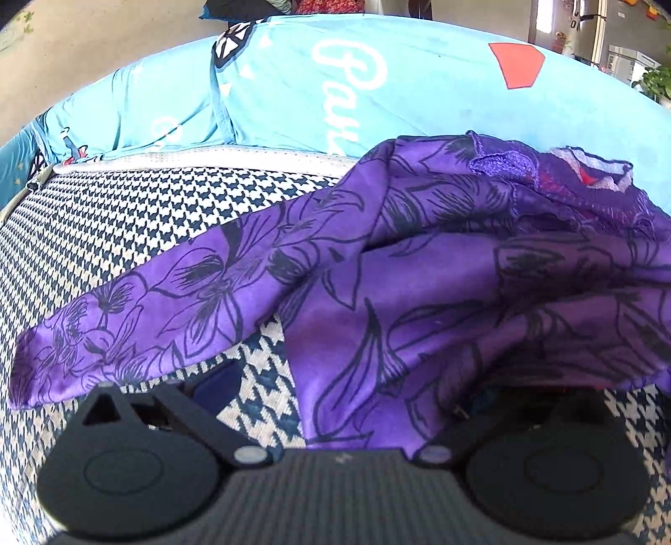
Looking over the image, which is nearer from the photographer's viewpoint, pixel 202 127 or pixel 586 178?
pixel 586 178

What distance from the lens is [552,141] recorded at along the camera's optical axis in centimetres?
23.6

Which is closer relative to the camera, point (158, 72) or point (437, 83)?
point (437, 83)

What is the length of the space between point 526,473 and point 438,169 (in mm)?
235

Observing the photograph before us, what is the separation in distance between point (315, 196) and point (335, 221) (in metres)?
0.095

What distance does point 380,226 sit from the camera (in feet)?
0.642

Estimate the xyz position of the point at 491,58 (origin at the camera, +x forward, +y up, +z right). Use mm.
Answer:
(217, 226, 145)

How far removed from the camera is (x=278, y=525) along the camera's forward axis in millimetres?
40

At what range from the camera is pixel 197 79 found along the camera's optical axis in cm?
31.2

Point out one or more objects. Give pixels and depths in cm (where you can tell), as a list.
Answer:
- light blue cushion cover (336,83): 27.9 cm
- houndstooth cover (126,218): 30.8 cm
- purple garment (441,293)

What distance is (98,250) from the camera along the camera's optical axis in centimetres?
28.1

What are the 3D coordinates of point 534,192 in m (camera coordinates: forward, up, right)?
(0.209, 0.078, 0.154)

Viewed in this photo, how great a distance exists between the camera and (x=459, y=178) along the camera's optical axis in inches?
8.43

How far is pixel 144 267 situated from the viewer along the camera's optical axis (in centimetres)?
24.3

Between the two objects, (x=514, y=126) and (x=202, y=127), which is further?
(x=202, y=127)

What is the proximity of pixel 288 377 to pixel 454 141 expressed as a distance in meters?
0.218

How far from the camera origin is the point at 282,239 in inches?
7.37

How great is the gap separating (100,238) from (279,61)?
29.6 cm
